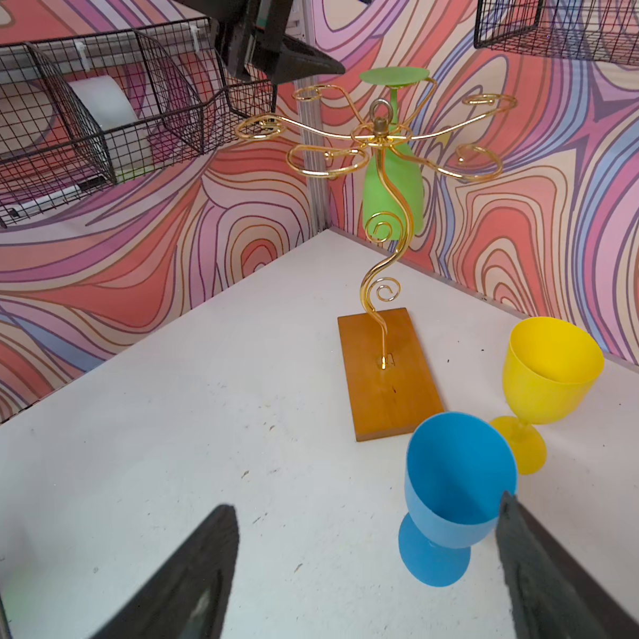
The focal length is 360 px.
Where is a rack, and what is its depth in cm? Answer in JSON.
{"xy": [60, 116], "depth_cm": 46.2}
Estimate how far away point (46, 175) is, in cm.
46.0
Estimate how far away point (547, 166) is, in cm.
52.4
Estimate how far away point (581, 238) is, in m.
0.537
